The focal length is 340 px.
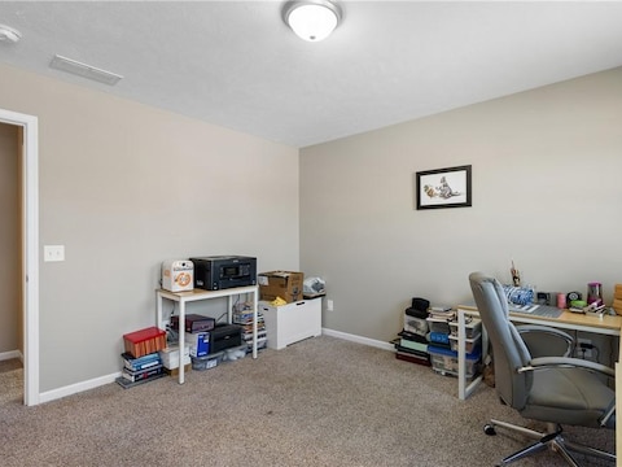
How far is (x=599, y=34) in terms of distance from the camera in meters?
1.91

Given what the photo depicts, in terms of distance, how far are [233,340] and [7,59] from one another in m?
2.68

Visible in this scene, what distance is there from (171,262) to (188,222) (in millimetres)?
503

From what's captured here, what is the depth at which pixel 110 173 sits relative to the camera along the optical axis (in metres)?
2.88

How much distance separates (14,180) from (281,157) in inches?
106

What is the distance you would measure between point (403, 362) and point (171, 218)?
8.49 ft

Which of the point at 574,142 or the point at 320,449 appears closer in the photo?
the point at 320,449

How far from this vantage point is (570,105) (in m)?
2.47

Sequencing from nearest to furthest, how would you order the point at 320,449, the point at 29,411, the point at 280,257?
the point at 320,449, the point at 29,411, the point at 280,257

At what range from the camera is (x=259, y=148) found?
158 inches

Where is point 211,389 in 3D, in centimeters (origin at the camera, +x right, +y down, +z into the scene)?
(-77, 123, 270)

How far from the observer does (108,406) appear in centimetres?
246

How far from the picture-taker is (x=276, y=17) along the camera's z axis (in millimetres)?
1830

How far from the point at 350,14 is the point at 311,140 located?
7.58 feet

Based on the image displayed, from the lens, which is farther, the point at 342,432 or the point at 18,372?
the point at 18,372

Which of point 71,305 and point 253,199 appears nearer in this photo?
point 71,305

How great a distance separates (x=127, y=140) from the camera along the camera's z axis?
2.97 meters

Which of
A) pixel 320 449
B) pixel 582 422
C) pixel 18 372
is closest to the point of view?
pixel 582 422

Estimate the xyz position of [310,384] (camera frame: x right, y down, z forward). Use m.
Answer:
(0.00, 1.23, 2.76)

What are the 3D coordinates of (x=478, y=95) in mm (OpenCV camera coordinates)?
(1418, -1162, 2773)

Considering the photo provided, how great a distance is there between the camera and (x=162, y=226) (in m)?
3.21

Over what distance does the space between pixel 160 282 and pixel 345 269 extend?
1.94 m

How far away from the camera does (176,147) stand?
3286 millimetres
